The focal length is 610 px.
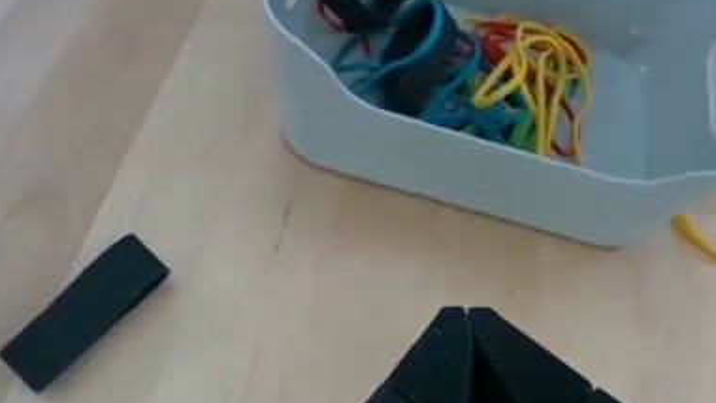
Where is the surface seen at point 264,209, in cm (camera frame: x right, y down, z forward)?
(-3.9, 0.4, 26.3)

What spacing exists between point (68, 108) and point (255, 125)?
0.264 ft

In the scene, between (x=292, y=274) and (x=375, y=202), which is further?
(x=375, y=202)

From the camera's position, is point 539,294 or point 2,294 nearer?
point 2,294

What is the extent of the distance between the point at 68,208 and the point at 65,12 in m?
0.108

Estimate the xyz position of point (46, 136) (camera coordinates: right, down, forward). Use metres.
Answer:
(-0.132, -0.027, 0.267)

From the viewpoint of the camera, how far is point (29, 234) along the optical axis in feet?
0.801

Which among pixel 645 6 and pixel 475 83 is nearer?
pixel 475 83

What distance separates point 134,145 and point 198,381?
108 mm

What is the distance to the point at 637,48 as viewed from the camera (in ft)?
1.068

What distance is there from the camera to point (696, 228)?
29.1 cm

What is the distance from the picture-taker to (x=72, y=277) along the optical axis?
0.238 meters

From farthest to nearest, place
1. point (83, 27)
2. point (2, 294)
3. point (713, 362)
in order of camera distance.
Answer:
point (83, 27) → point (713, 362) → point (2, 294)

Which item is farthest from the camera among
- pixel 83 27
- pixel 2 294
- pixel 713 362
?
pixel 83 27

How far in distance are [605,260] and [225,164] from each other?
177 mm

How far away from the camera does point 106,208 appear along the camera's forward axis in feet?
0.834

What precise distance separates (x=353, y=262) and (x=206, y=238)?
0.061 metres

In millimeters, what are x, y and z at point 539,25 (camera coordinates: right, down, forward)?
(90, -87, 301)

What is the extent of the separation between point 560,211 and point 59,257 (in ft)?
0.665

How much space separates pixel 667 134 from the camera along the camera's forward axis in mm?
288

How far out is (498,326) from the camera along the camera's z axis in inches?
3.70

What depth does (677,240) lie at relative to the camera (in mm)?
286

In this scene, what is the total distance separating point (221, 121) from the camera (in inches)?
11.15
